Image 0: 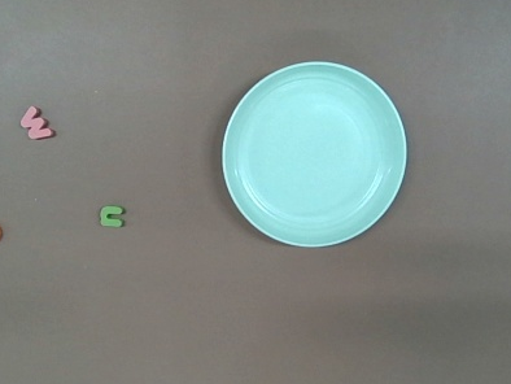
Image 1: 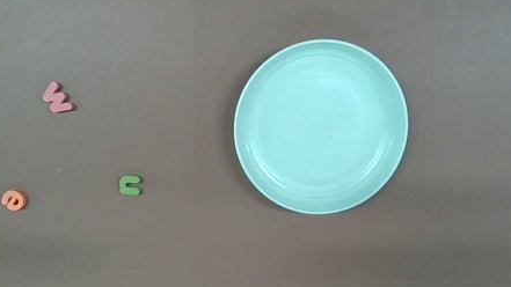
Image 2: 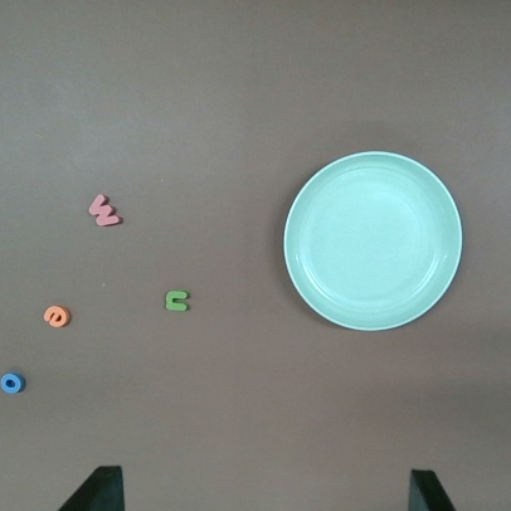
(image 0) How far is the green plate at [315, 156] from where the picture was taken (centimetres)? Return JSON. {"value_cm": 55.7}
